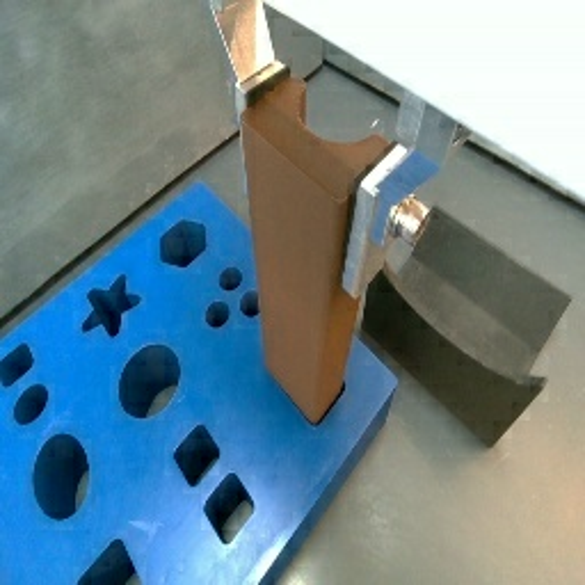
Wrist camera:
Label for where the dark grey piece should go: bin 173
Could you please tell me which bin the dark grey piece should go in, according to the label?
According to the label, it should go in bin 173.
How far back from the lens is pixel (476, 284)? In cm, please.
About 30.9 cm
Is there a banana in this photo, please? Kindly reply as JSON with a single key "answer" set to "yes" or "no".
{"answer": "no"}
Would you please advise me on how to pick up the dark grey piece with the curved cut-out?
Please grip it gently but firmly across two opposite flat faces, and lift it straight up so that it doesn't tip or slip.
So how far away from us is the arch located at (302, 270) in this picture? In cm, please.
About 14.6 cm
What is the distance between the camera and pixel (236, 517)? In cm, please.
About 24.8 cm
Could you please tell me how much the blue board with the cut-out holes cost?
I'm sorry, but the photo doesn't show what the blue board cost, so I can't tell.
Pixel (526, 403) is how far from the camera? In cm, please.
About 21.5 cm
